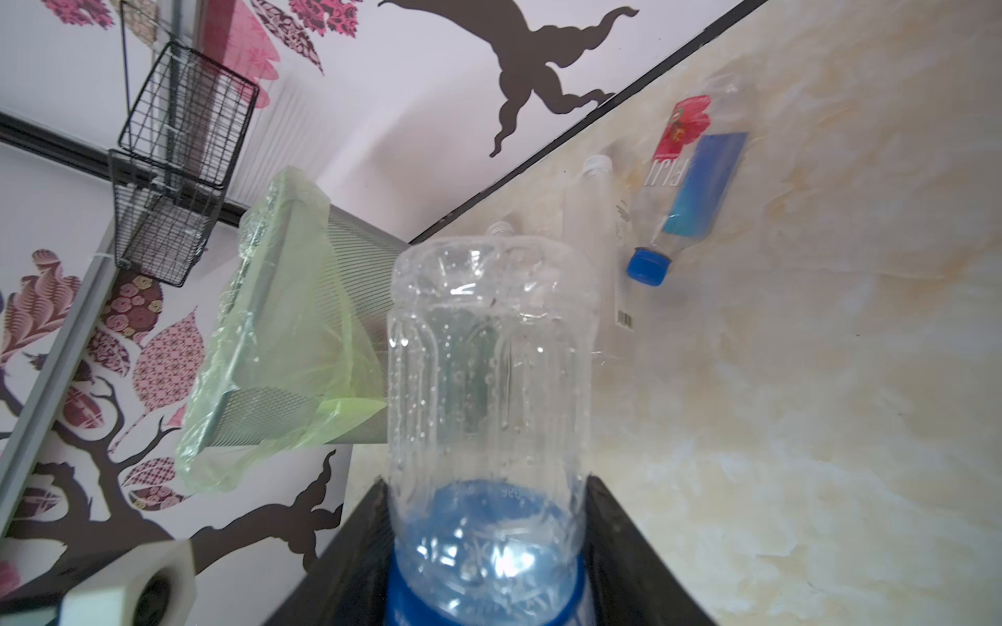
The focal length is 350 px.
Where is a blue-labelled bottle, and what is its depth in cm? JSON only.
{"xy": [697, 153], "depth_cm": 27.6}
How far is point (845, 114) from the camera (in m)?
0.25
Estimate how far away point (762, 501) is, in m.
0.23
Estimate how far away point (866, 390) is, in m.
0.21
